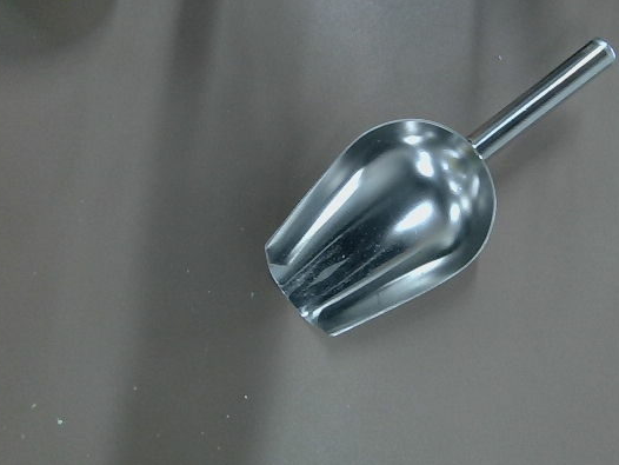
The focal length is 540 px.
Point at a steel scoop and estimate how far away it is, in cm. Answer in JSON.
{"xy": [399, 214], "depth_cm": 32.5}
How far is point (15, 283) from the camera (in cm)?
34.7
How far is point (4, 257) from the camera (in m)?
0.35
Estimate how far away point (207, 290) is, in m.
0.35
